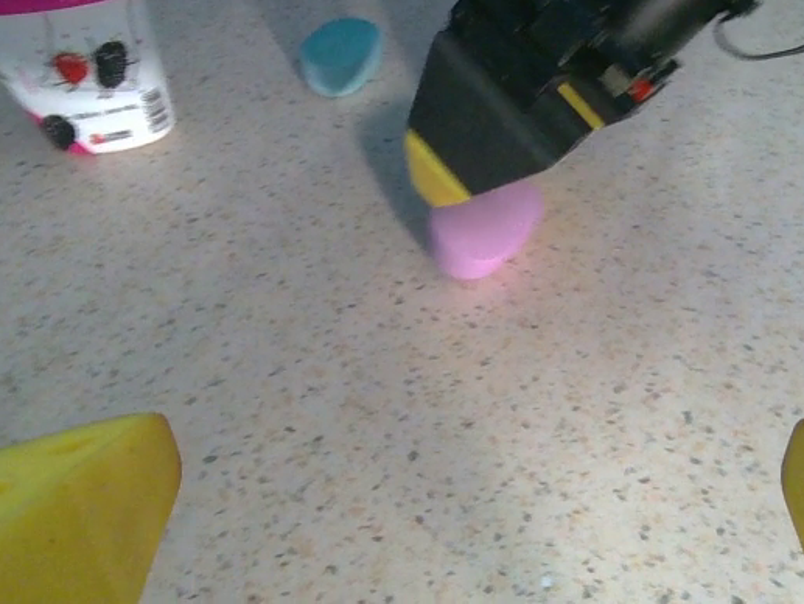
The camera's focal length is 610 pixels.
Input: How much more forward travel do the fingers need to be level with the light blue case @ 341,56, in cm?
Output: 29.8cm
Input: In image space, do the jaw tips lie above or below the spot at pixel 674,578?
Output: Above
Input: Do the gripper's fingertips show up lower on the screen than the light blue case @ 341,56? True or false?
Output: True
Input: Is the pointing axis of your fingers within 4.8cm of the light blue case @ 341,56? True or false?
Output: False
